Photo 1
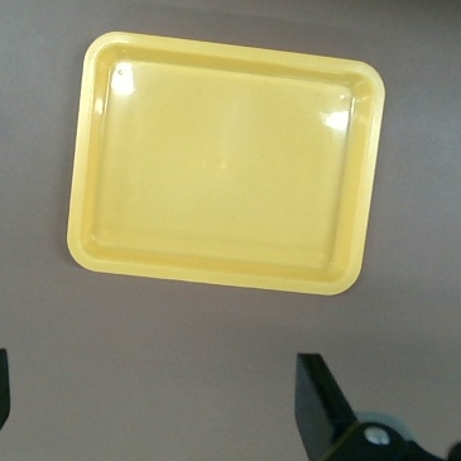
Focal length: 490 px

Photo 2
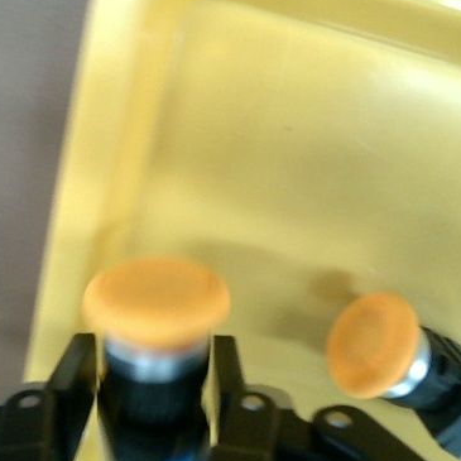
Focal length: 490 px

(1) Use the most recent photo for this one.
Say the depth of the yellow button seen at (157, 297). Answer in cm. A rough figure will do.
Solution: Estimated at 14 cm.
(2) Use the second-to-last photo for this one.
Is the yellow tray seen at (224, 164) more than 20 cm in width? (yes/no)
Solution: Yes
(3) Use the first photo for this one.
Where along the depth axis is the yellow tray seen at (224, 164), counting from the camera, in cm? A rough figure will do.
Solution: Maybe 57 cm.
